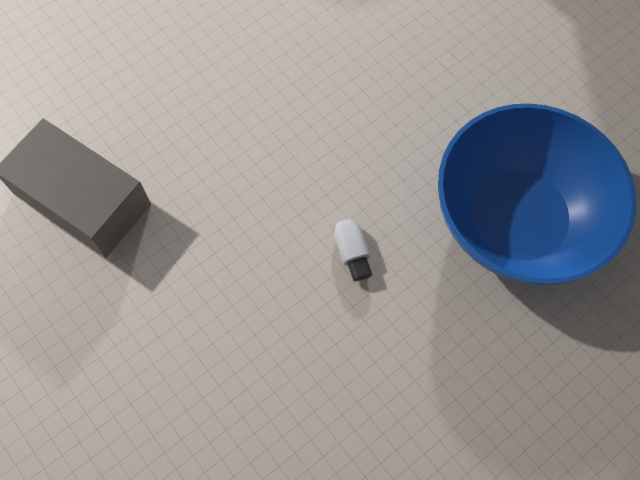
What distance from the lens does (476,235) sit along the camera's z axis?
46.0cm

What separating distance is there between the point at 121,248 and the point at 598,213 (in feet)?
0.989

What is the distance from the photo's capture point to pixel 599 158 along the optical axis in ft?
1.492

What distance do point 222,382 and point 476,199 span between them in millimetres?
199

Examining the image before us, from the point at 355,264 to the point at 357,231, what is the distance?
0.84 inches

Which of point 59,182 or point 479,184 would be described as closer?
point 59,182

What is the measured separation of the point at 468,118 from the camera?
1.635 ft

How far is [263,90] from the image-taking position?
0.504 metres

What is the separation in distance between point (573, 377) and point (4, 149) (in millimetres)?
392

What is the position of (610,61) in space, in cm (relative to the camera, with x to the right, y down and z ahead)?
(20.7, -12.7, 51.8)

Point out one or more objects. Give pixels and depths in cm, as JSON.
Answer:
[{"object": "bowl", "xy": [536, 194], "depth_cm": 47.4}, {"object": "plug", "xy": [353, 249], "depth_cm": 44.8}]

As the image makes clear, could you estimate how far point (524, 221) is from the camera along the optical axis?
466 millimetres

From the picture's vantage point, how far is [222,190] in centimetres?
47.5

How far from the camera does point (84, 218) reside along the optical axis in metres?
0.430

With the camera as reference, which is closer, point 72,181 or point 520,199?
point 72,181

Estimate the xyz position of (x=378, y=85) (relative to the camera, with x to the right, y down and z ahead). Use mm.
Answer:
(41, -108, 507)

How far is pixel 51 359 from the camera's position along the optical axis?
1.420ft

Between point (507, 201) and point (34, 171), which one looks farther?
point (507, 201)
